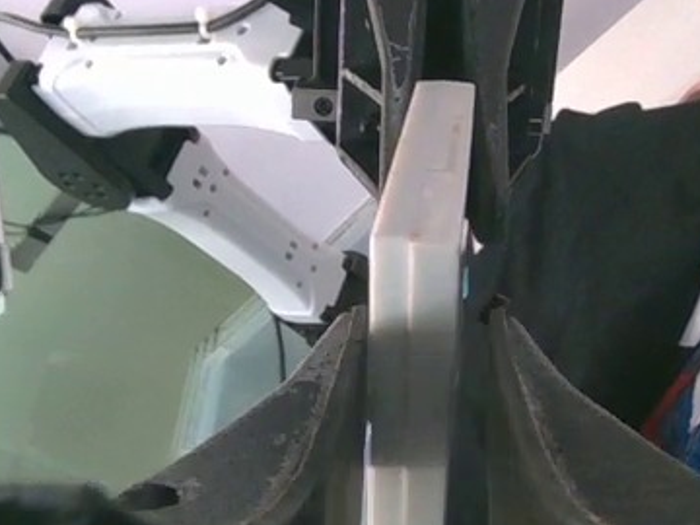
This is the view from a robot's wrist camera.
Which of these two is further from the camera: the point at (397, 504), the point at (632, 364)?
The point at (632, 364).

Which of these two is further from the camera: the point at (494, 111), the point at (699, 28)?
The point at (699, 28).

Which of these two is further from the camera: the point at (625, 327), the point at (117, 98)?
The point at (117, 98).

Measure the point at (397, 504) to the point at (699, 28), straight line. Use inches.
26.3 in.

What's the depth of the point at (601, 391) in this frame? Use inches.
14.3 in.

